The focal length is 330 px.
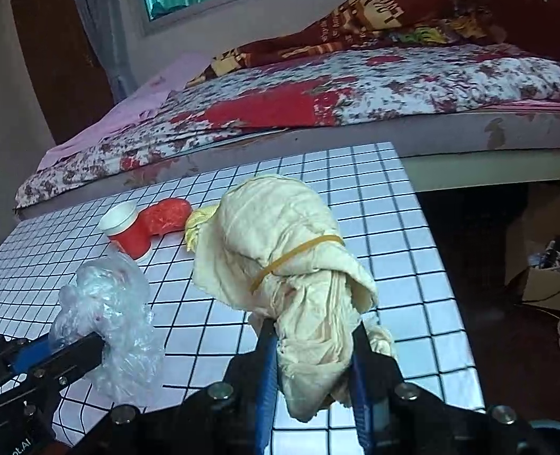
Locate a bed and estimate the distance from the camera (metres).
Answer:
[360,103], 0.622 metres

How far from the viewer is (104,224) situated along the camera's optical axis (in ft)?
1.486

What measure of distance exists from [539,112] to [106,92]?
249.6cm

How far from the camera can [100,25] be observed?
5.398 feet

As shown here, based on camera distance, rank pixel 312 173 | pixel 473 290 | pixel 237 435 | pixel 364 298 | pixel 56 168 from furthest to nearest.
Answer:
pixel 56 168
pixel 473 290
pixel 312 173
pixel 364 298
pixel 237 435

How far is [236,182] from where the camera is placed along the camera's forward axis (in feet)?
1.961

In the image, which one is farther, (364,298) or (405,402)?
(364,298)

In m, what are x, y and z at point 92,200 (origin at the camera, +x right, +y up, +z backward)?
(-0.498, 0.075, -0.758)

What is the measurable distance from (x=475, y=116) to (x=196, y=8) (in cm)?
194.1

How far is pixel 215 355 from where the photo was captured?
30.2 cm

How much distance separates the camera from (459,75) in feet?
1.944

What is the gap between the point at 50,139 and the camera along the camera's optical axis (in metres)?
2.320

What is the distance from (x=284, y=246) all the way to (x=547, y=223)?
1.007 metres

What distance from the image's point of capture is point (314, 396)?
9.6cm

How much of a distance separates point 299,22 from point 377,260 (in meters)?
1.899

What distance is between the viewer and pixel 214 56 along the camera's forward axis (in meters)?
1.823

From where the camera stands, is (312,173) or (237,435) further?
(312,173)

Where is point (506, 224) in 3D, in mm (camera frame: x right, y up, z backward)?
(741, 19, -885)
